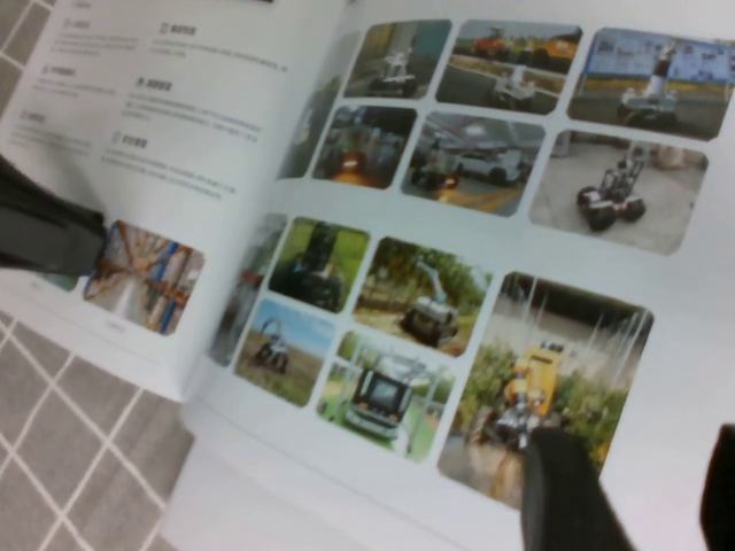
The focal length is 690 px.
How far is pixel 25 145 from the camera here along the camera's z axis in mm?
354

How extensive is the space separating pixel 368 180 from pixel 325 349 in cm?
5.9

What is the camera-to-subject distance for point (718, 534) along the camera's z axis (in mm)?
115

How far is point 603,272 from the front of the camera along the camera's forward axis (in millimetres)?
184

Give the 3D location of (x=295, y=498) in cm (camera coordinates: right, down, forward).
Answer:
(-2.1, 6.4, 21.4)

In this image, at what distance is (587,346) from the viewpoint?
0.181 m

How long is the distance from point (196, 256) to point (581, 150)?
6.59 inches

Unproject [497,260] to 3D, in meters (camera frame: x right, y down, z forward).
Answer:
(0.038, -0.009, 0.199)

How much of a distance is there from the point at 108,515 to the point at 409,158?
0.642 feet

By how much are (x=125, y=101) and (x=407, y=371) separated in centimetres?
20.7

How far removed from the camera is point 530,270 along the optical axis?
0.635ft

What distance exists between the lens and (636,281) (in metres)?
0.180

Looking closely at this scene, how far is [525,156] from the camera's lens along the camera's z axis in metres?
0.203

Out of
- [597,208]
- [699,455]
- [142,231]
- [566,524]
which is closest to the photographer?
[566,524]

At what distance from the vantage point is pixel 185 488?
0.266 metres

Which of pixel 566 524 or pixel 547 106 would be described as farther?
pixel 547 106

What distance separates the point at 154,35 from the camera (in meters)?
0.329

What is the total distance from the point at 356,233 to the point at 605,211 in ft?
0.257

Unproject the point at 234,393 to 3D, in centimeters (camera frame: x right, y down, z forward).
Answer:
(-4.6, 3.6, 24.3)

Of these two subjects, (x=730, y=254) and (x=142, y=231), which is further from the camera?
(x=142, y=231)

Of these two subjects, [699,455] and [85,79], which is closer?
[699,455]

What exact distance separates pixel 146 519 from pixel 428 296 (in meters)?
0.161

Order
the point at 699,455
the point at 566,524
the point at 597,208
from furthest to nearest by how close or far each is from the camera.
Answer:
the point at 597,208 → the point at 699,455 → the point at 566,524
